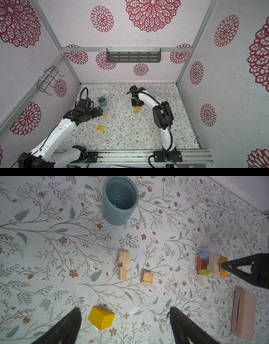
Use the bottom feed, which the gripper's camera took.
(1) vertical distance from gripper axis to the yellow block at 101,317 (end-effector frame)?
(A) up 0.112 m (B) down 0.112 m
Solution: (B) down 0.112 m
(2) vertical distance from gripper axis to the grey-blue mug at 120,200 (end-effector frame)?
(A) down 0.106 m (B) up 0.106 m
Solution: (B) up 0.106 m
(3) Figure out whether the yellow block at 101,317 lies left or right of the hand.
(A) left (B) right
Solution: (A) left
(4) How far should I advance the hand so its fingertips are level with the grey-blue mug at 120,200?
(A) 0.466 m (B) 0.229 m
Solution: (B) 0.229 m
(5) What direction, left or right, puts the gripper in line with the grey-blue mug at 120,200?
(A) left (B) right
Solution: (A) left
